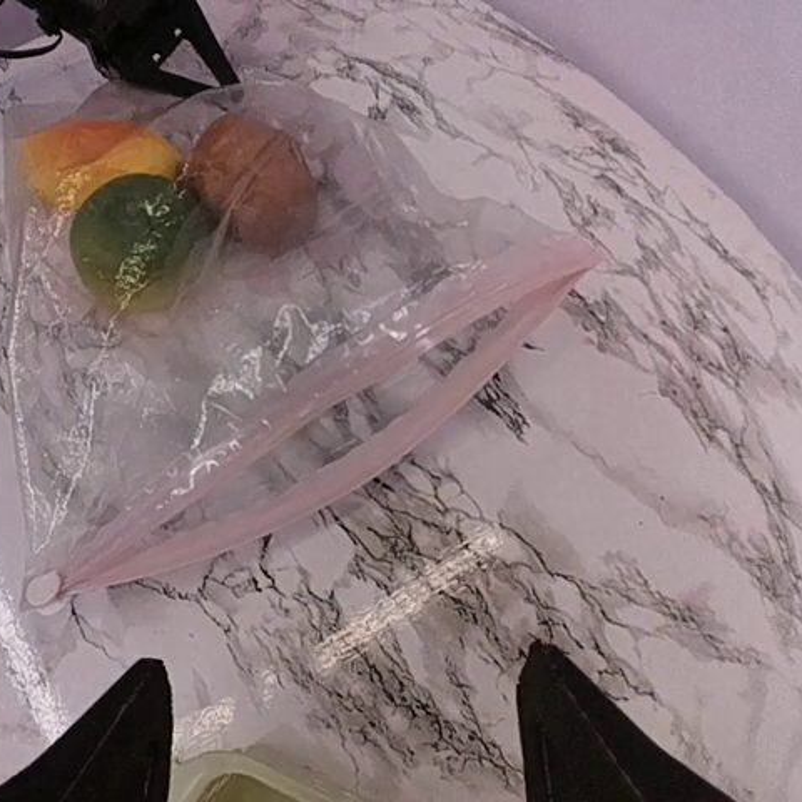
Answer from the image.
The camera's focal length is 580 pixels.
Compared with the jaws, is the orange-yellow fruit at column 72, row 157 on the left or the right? left
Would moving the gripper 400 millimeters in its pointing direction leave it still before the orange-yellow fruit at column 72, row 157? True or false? false
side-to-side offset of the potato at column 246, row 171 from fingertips 4.6 centimeters left
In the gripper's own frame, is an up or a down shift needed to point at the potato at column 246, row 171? up
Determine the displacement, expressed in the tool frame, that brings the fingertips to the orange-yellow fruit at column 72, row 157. 14.7 centimeters left, 8.5 centimeters up, 25.1 centimeters forward
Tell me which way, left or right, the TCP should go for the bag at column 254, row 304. left
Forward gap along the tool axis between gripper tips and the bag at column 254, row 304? approx. 23.6 centimeters
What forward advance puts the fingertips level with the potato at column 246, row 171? approx. 24.1 centimeters
